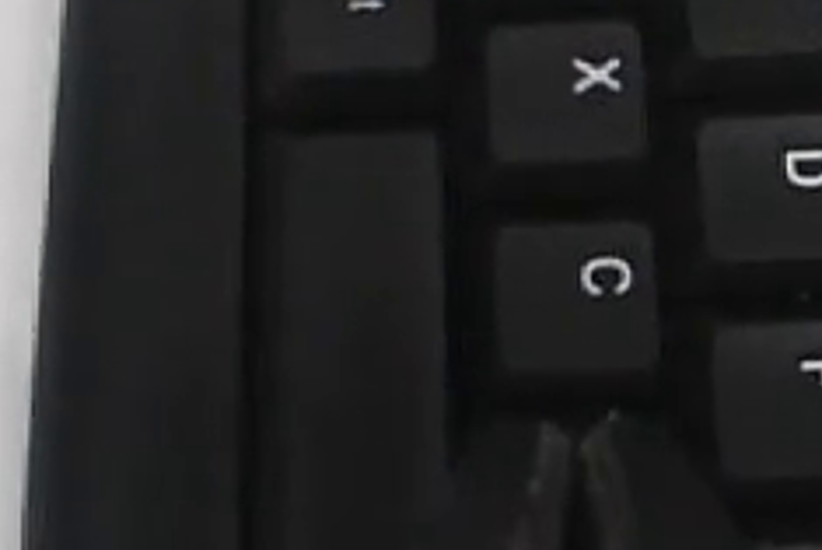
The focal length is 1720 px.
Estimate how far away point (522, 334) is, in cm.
15.1
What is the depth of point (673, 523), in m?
0.098
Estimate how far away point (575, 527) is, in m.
0.099
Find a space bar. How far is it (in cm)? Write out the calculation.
Location: (351, 397)
Edges: (260, 395), (445, 395)
Size in pixels = 445 - 260 = 185 px
True size ~ 1.7 cm
Distance = focal length * true size / size in pixels = 1720 * 1.7 / 185 = 15.8 cm
